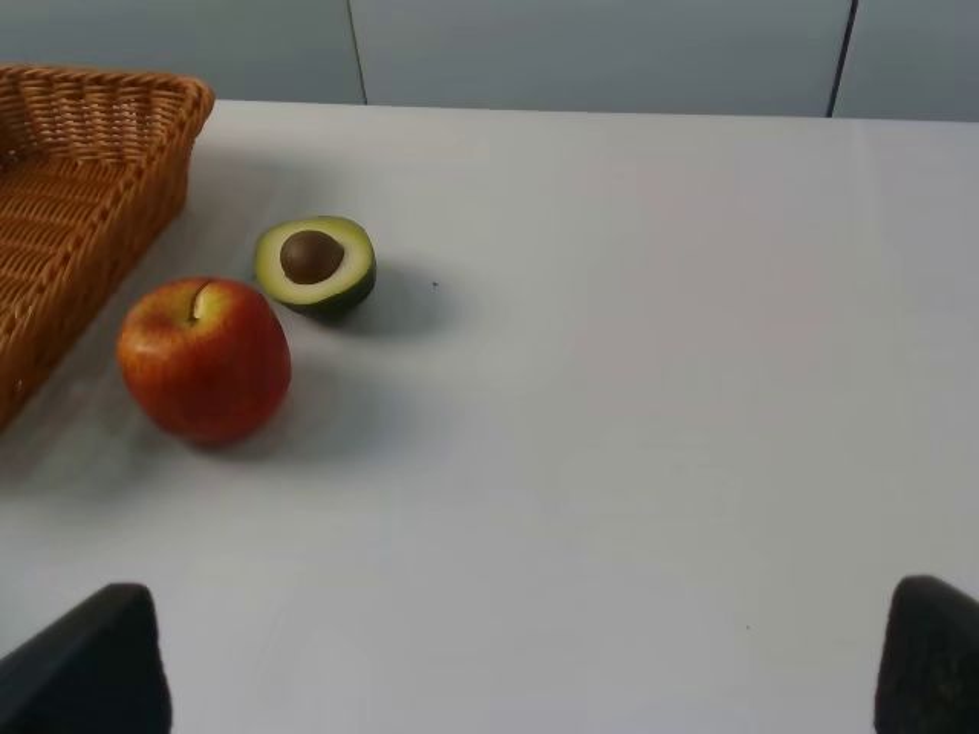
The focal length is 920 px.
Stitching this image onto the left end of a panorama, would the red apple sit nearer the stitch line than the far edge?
No
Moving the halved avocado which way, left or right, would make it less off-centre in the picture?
Right
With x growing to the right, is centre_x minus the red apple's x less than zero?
No
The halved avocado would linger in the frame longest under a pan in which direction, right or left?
Left
